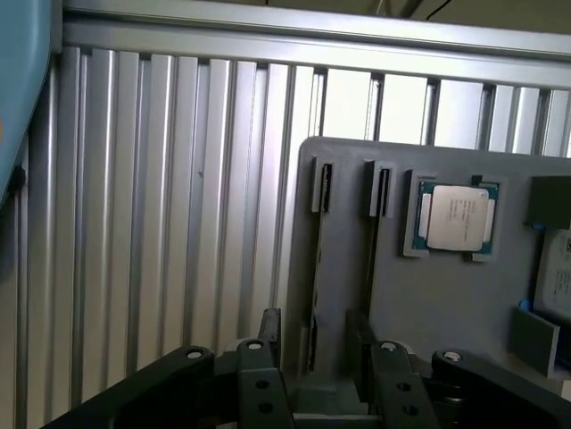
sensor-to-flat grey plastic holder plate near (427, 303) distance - 9.7 inches
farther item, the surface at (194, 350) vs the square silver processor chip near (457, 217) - The square silver processor chip near (457, 217)
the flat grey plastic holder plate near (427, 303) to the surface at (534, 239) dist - 3.4 inches
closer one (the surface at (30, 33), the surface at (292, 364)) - The surface at (30, 33)
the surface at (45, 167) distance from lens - 9.5 inches
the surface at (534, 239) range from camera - 9.6 inches
